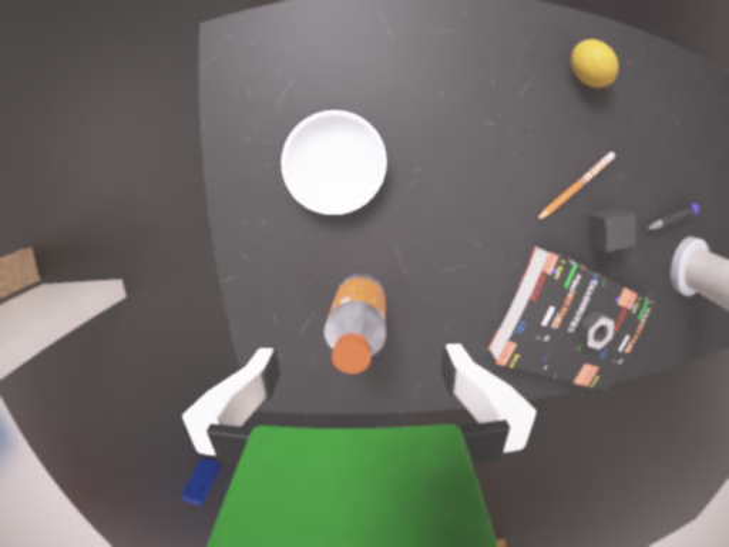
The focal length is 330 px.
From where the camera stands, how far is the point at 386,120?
319mm

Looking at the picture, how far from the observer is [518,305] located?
0.355 m

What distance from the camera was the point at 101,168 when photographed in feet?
3.714

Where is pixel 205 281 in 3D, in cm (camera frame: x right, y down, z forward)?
(-65.8, 3.2, 126.4)

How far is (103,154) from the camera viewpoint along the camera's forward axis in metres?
1.112

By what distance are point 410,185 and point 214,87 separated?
0.254m

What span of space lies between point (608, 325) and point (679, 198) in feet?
0.771

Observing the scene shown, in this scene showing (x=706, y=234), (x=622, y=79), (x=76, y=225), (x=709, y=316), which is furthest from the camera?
(x=76, y=225)

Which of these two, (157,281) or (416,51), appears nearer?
(416,51)

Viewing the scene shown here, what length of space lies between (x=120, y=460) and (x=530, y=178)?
116.32 inches

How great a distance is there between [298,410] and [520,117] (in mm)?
470

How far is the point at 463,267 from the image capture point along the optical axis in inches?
14.26

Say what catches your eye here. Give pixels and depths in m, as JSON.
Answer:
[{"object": "bottle", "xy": [356, 322], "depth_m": 0.271}, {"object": "pencil", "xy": [577, 185], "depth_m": 0.318}, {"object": "bowl", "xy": [333, 163], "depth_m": 0.332}, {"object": "ball", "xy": [594, 63], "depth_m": 0.237}, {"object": "marker", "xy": [674, 217], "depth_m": 0.309}, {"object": "nut", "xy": [601, 332], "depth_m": 0.334}]

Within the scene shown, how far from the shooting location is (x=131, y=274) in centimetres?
127.7

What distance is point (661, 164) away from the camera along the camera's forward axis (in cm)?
30.3

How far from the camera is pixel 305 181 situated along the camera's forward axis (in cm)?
33.4

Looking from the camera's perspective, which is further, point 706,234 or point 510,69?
point 706,234

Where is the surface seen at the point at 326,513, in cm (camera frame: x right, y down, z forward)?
(-1.0, 6.1, 6.8)
